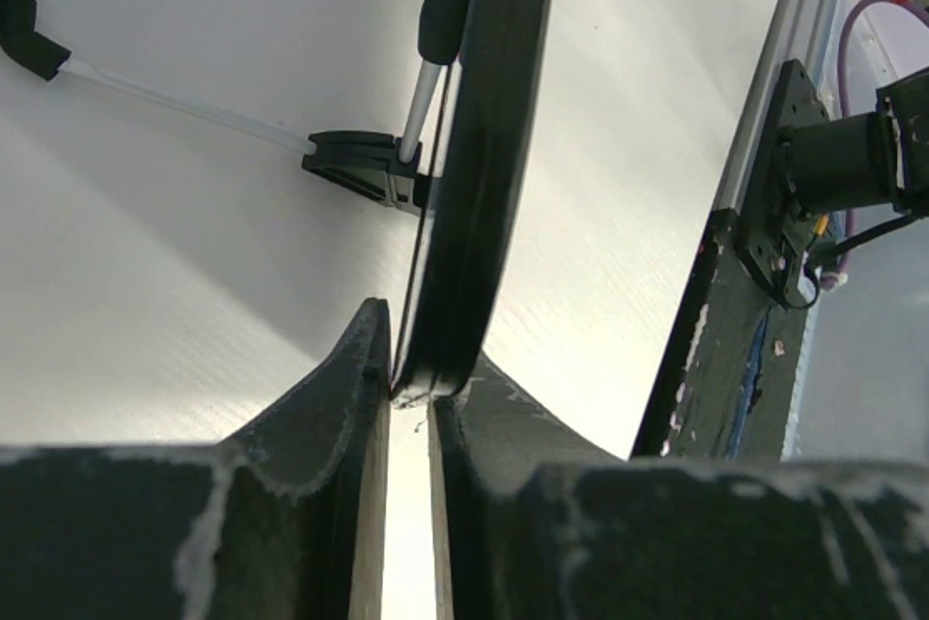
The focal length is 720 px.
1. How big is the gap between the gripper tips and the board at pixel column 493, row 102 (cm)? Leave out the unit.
8.9
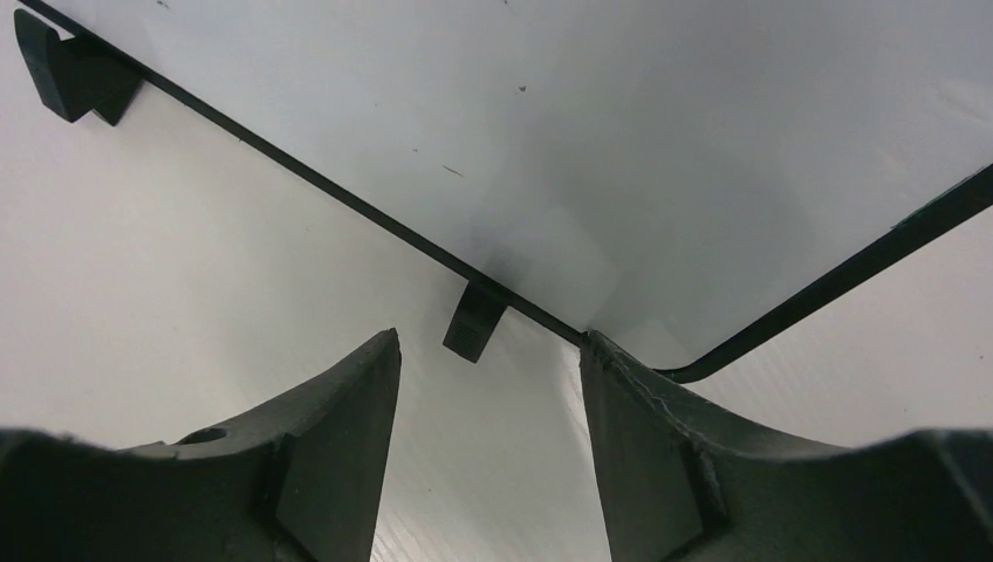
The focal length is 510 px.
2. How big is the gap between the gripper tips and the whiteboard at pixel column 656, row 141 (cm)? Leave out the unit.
7.3
